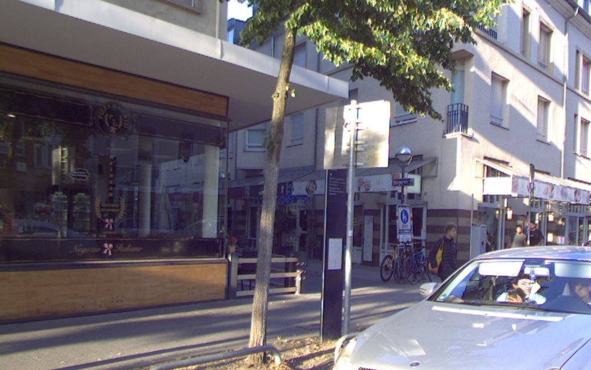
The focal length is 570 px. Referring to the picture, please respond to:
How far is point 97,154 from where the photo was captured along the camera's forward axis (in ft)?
59.2

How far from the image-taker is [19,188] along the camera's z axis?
17499mm

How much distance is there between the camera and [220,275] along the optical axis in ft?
34.2

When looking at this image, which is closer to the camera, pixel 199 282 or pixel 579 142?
pixel 199 282

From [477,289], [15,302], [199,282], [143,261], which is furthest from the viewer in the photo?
[199,282]

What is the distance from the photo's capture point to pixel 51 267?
8205 mm

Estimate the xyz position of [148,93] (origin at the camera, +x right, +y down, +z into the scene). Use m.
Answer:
(-2.37, -1.42, 9.56)

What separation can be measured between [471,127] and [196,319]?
1210 cm

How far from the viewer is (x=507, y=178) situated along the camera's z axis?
17716 millimetres

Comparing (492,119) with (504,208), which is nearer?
(492,119)

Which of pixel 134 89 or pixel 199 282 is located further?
pixel 199 282

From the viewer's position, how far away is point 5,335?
7.07 meters

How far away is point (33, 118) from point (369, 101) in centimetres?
526

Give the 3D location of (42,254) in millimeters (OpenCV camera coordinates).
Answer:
(-3562, 947, 8222)

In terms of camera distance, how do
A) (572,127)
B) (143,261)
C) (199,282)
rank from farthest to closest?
(572,127) → (199,282) → (143,261)

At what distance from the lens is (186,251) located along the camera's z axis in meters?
9.92

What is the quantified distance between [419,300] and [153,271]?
585 cm

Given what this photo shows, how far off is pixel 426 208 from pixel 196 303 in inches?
421

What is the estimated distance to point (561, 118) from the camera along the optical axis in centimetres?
2312

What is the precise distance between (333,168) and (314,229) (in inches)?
635

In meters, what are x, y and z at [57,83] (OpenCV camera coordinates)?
(-3.37, -1.37, 8.43)

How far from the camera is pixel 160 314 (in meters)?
8.87

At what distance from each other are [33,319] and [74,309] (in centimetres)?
59
